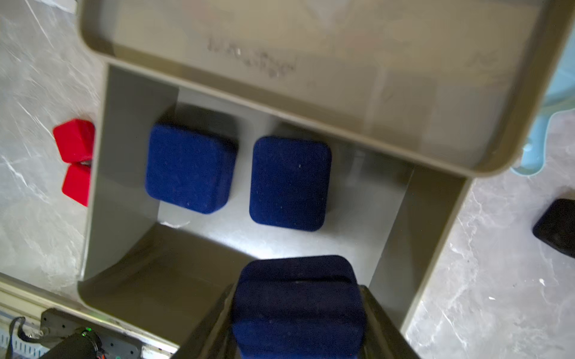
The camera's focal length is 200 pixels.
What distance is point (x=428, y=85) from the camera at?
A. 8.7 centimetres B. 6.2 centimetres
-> A. 8.7 centimetres
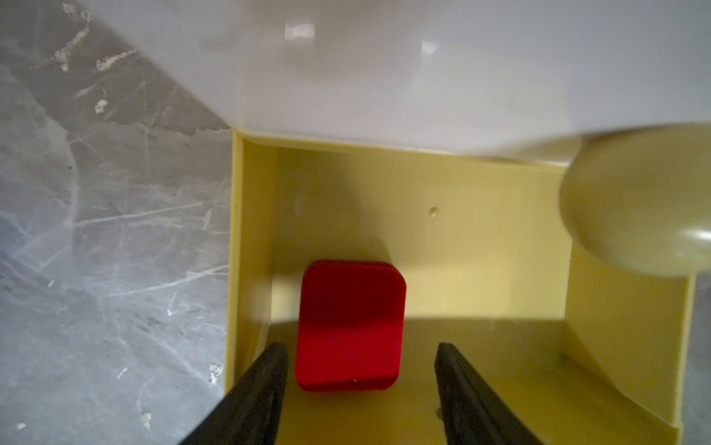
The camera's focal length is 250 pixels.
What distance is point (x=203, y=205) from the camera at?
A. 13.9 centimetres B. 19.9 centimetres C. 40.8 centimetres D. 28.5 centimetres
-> A. 13.9 centimetres
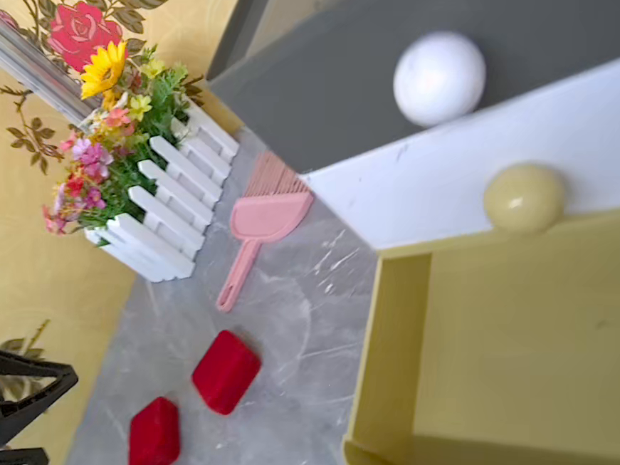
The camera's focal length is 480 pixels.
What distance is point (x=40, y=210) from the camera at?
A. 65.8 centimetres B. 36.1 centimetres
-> A. 65.8 centimetres
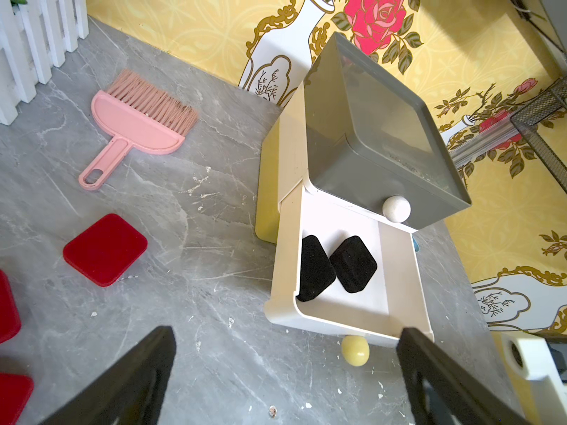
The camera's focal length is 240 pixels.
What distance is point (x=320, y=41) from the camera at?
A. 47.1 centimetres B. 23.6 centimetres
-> A. 47.1 centimetres
